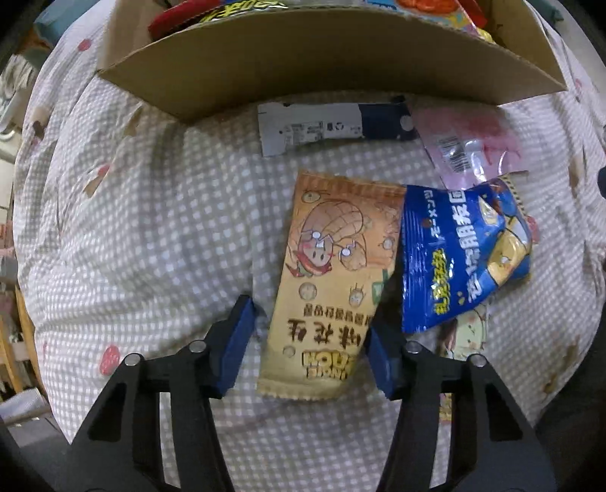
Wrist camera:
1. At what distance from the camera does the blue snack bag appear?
About 91 mm.
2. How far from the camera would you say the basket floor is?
I don't see any basket floor in this image.
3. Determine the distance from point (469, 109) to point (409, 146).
The distance is about 76 mm.
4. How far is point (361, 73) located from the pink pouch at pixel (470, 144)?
Estimated: 85 mm.
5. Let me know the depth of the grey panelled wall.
I can't spot any grey panelled wall.
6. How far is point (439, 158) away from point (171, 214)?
They're about 155 mm apart.
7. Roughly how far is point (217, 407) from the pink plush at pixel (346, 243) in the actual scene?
I'd need a view that shows the pink plush, and this one doesn't.
